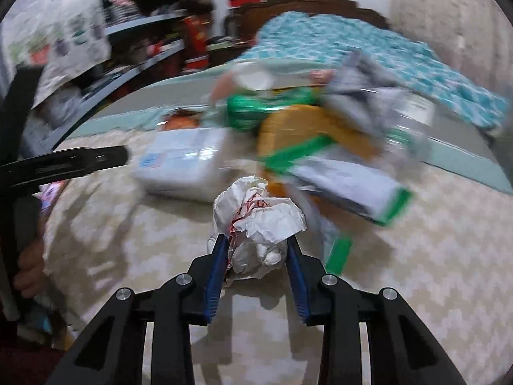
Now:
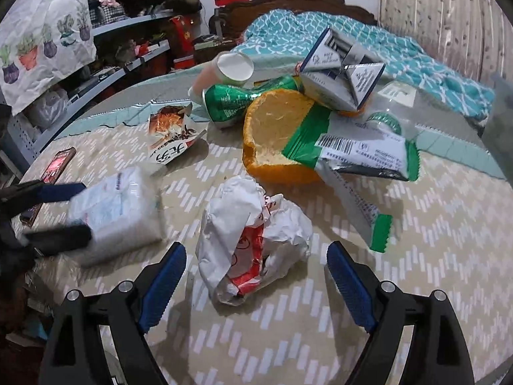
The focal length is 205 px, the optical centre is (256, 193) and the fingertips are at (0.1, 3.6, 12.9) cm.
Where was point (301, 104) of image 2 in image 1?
[321, 121]
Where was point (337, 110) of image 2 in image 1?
[355, 130]
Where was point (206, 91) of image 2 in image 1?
[227, 101]
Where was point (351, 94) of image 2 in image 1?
[369, 118]
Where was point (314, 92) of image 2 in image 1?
[334, 111]
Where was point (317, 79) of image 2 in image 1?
[339, 102]
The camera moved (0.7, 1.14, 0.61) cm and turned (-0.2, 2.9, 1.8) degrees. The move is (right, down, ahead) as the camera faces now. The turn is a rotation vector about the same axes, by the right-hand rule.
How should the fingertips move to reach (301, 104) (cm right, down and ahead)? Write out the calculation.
Same point in image 1: (321, 121)
Lens distortion: too large to triangulate
Estimated depth ≈ 16.0 cm
Right of the camera ≈ 3.9 cm
Down from the camera ≈ -7.5 cm
From the fingertips = (right, down, depth) - fingertips = (3.9, -7.5, 16.0) - (0.1, 3.6, 12.9) = (3.8, -11.1, 3.1) cm
Would the fingertips close on that exact spot? no
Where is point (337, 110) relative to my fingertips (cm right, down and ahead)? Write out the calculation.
Same point in image 1: (355, 130)
Lens distortion: too large to triangulate
Estimated depth ≈ 14.0 cm
Right of the camera ≈ 6.2 cm
Down from the camera ≈ -6.4 cm
From the fingertips = (right, down, depth) - fingertips = (6.2, -6.4, 14.0) - (0.1, 3.6, 12.9) = (6.1, -10.0, 1.1) cm
Would the fingertips close on that exact spot? no
